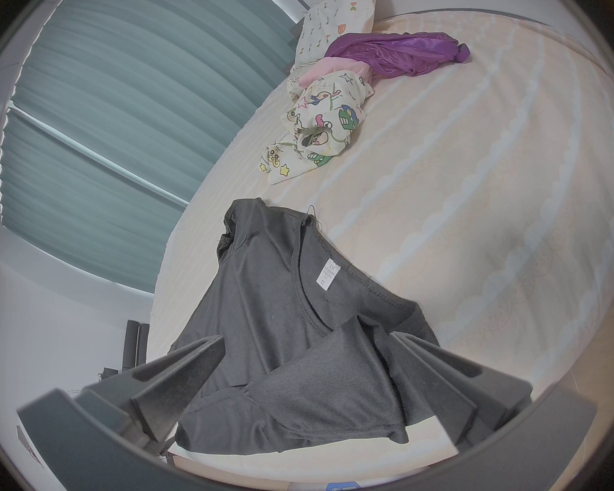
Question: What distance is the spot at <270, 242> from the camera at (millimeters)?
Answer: 281 mm

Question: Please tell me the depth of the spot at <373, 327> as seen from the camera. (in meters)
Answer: 0.131 m

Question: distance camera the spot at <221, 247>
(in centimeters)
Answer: 38.2 cm

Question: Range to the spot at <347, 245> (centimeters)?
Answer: 20.1 cm

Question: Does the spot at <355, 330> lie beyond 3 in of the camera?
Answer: yes

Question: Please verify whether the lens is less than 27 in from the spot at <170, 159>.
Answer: no

